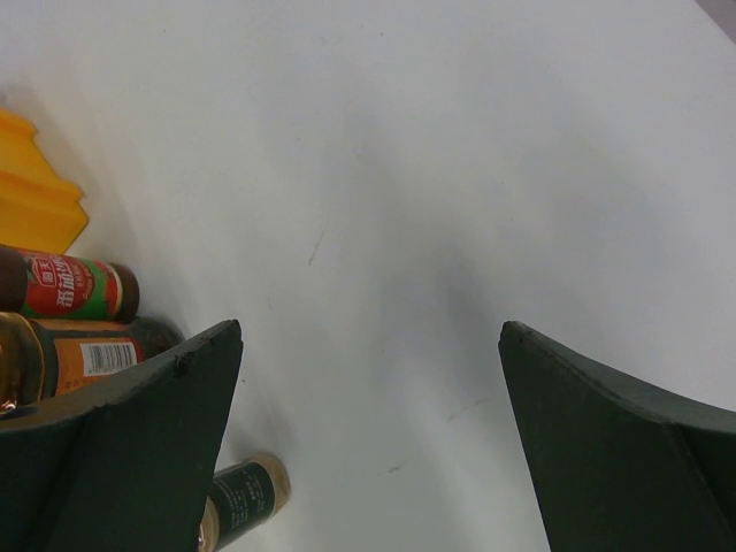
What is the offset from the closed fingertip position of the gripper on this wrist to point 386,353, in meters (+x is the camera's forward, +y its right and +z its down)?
(0.113, 0.009, 0.027)

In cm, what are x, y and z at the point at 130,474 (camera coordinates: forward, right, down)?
(8.4, -4.6, 3.7)

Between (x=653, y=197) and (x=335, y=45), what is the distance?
8.56 inches

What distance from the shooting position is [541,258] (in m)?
0.242

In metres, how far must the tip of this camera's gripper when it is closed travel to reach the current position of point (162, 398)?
0.070

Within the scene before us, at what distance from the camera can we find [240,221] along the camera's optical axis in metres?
0.307

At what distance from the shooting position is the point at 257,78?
1.042 feet

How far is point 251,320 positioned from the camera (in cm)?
29.5

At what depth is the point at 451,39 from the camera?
0.275 meters

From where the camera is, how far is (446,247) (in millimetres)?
260

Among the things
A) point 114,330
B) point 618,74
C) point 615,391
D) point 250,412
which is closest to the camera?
point 615,391

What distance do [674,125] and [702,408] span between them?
20.6 cm

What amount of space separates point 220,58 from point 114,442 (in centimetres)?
32.5

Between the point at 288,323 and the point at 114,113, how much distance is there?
0.236 m

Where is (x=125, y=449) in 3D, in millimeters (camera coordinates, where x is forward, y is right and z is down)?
(82, -46, 31)

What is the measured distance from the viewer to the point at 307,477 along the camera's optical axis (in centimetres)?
26.8

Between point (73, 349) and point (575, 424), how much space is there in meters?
0.238

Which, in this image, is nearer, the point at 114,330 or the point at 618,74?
the point at 618,74

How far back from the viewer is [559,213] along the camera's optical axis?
242mm

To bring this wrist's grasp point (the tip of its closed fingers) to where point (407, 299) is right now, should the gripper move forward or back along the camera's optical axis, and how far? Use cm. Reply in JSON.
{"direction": "forward", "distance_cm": 11.3}

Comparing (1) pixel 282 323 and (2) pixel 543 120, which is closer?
(2) pixel 543 120

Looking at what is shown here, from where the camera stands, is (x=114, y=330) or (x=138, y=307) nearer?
(x=114, y=330)

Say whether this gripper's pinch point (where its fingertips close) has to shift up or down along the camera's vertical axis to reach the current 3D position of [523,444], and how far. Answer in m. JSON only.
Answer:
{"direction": "down", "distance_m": 0.031}

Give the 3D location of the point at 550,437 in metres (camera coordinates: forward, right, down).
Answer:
(0.109, 0.043, 0.039)

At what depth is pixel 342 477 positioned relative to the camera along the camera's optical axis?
0.859ft

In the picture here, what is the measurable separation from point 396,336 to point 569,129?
0.494ft

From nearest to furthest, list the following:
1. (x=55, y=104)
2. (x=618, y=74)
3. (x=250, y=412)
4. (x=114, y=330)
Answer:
(x=618, y=74), (x=114, y=330), (x=250, y=412), (x=55, y=104)
